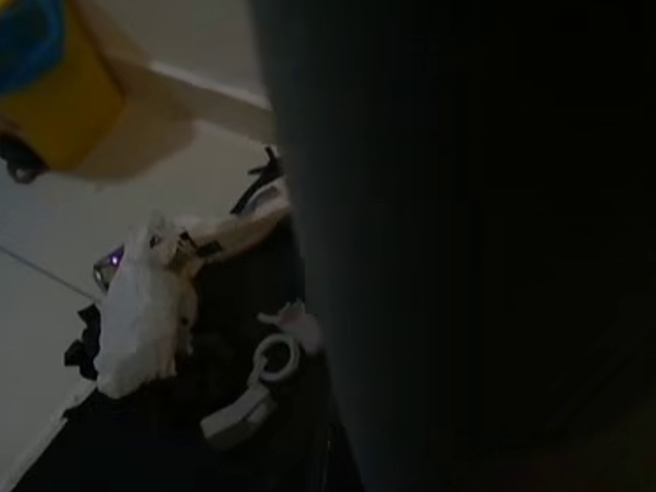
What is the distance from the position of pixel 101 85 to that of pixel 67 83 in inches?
1.81

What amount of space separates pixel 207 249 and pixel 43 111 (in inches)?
11.51

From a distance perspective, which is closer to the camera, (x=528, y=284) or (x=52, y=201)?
(x=528, y=284)

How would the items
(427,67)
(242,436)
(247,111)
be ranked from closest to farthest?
(427,67) < (242,436) < (247,111)

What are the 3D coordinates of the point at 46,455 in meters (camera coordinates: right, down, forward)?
(-0.267, 0.202, 0.701)

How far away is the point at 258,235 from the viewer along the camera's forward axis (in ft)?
2.495

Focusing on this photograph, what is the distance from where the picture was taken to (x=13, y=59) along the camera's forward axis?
82.5 cm

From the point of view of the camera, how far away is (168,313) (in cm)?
67.4

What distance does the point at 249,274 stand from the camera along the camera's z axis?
0.748 metres

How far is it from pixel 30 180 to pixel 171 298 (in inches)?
14.39

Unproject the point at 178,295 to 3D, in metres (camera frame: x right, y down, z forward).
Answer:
(-0.141, 0.049, 0.702)

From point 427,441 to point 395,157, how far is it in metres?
0.027

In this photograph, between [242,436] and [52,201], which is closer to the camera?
[242,436]

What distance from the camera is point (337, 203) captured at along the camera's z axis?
5.3cm

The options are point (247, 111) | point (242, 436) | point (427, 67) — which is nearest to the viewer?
point (427, 67)

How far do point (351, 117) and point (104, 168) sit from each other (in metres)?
0.914

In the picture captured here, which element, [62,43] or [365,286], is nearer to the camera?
[365,286]

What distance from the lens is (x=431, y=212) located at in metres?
0.047

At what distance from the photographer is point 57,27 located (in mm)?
840

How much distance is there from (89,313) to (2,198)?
302 millimetres

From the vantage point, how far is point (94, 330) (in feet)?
2.306

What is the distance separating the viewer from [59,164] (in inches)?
36.57

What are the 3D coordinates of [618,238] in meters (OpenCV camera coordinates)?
(0.019, 0.000, 0.043)
